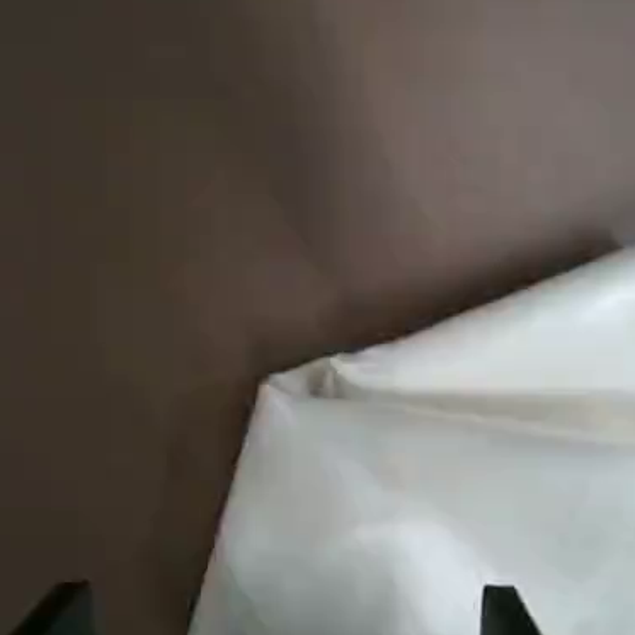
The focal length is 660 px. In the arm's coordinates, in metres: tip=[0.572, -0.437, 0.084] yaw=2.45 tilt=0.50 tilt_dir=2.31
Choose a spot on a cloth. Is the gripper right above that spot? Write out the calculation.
Cloth: pixel (533, 443)
Spot straight below the gripper: (191, 487)
Gap right in the picture ~ 0.127 m
Gap up in the picture ~ 0.005 m
Picture right, in the arm's axes = (cos(yaw), sin(yaw)) = (cos(2.45), sin(2.45)) = (-0.770, 0.638)
Picture up, in the arm's axes = (-sin(yaw), cos(yaw)) = (-0.638, -0.770)
Move = gap right * picture right + gap up * picture up = 0.127 * (-0.770, 0.638) + 0.005 * (-0.638, -0.770) = (-0.101, 0.077) m
Target = tip + move = (0.572, -0.437) + (-0.101, 0.077) = (0.471, -0.360) m
Distance to move = sqrt((-0.101)**2 + 0.077**2) = 0.127 m
Lined up (within 0.02 m)? 0.127 >= 0.02, so no
